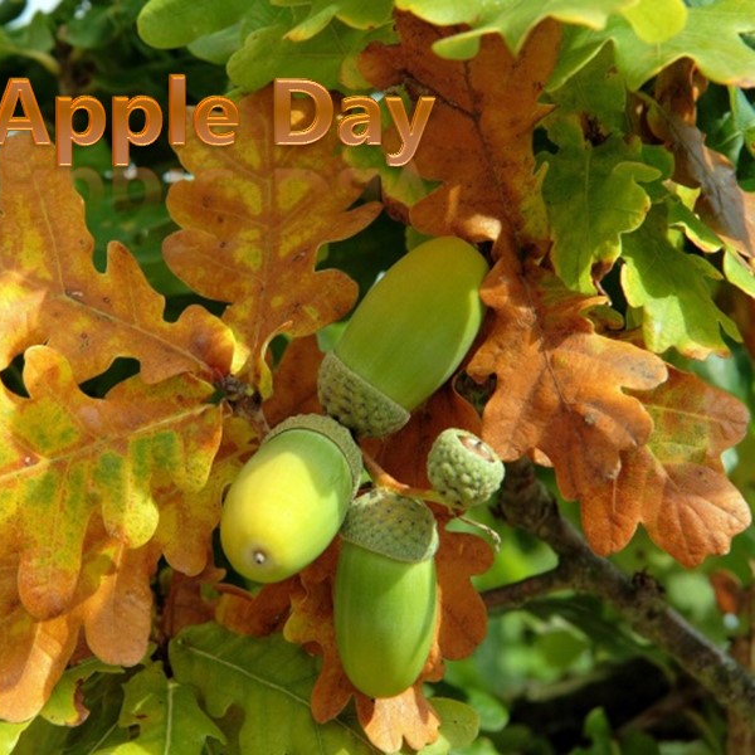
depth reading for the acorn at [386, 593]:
33.0 cm
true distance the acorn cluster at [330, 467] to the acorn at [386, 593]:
2.2 cm
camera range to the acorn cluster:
32.6 cm
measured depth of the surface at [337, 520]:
32.5 cm
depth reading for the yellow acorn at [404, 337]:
33.2 cm
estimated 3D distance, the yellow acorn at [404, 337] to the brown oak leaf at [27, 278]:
6.5 cm
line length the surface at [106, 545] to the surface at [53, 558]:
1.3 cm
